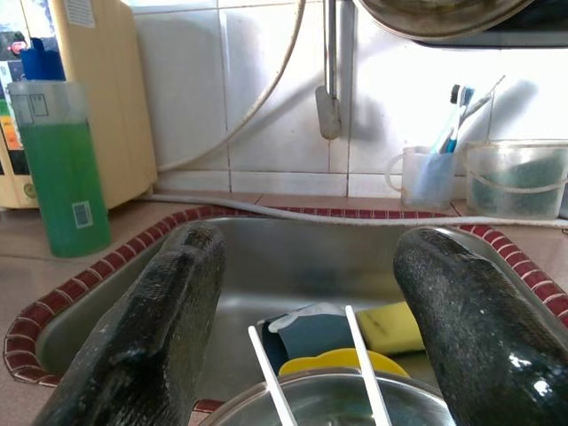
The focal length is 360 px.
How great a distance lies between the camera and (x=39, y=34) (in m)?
0.372

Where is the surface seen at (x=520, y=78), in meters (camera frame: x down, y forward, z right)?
(-0.177, 0.462, 0.311)

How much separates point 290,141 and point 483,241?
29.4 cm

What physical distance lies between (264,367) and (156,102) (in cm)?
49.5

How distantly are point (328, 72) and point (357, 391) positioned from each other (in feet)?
1.343

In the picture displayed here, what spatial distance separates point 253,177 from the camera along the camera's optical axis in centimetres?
56.6

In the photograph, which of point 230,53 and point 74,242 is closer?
point 74,242

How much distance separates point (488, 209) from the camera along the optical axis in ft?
1.358

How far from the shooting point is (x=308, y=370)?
17.7 cm

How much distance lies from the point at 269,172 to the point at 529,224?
1.158 feet

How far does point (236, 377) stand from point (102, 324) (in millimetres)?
374

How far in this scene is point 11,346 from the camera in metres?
0.232

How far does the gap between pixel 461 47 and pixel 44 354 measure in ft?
1.815

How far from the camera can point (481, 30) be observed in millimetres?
413

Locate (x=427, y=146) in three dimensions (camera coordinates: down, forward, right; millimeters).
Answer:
(-88, 472, 190)

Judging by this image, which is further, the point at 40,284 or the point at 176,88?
the point at 176,88

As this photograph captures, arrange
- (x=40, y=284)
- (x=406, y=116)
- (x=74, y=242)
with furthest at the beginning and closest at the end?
(x=406, y=116) → (x=74, y=242) → (x=40, y=284)

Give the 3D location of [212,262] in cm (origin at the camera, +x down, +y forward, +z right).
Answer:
(1.2, 8.6, -1.8)

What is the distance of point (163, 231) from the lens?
443mm

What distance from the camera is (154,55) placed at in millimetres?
534

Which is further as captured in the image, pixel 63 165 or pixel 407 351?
pixel 407 351

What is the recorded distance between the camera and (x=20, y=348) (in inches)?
9.22

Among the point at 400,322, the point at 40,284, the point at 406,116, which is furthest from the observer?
the point at 406,116
